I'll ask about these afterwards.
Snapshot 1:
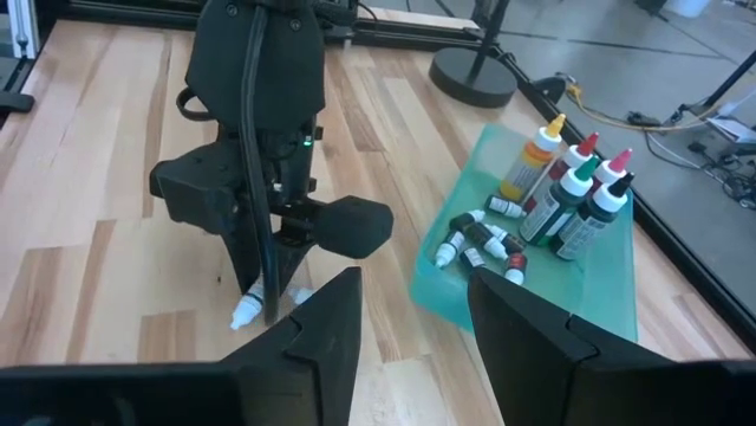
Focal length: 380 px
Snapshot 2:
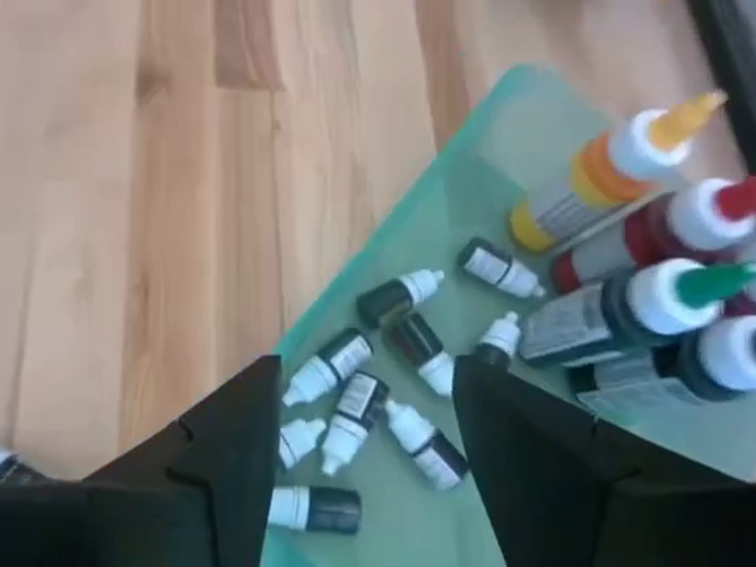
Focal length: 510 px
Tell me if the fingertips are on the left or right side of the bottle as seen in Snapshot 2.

left

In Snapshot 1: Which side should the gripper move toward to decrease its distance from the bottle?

right

